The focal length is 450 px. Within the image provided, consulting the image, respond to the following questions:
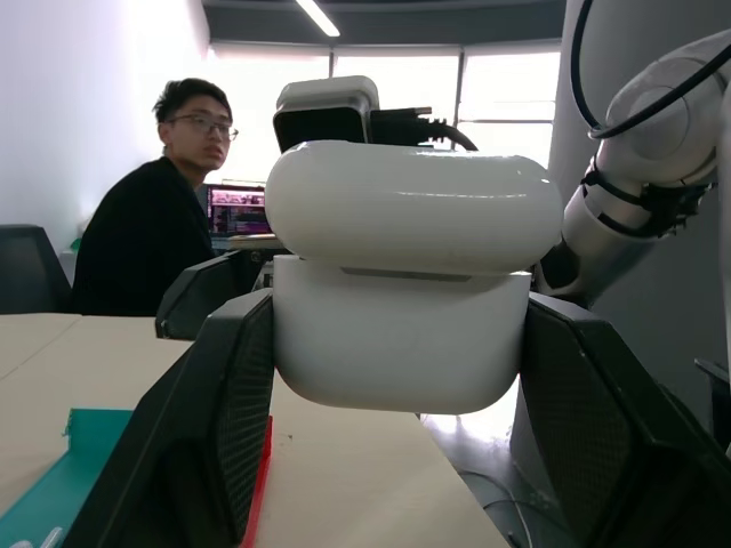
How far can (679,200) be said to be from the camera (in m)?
0.284

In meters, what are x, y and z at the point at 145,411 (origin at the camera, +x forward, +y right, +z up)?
(0.063, -0.031, -0.019)

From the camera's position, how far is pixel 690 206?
287mm

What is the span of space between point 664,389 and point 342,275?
0.056 m

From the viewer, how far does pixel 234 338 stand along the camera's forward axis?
73 mm

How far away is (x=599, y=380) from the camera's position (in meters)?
0.064

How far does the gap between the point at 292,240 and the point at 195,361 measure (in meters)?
0.026

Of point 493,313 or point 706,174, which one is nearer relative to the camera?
point 493,313

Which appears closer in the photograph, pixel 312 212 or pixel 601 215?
pixel 312 212

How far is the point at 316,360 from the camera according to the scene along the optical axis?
0.090m

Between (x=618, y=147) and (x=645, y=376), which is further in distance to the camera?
(x=618, y=147)

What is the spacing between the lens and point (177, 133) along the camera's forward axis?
1068 mm

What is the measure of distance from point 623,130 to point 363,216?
0.273 meters

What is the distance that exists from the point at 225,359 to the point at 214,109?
1143mm

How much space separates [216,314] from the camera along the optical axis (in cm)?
8.1

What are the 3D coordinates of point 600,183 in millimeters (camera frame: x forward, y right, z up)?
(313, 166, 64)

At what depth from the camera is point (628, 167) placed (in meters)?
0.289

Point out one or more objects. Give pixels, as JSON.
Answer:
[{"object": "seated person", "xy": [154, 216]}]
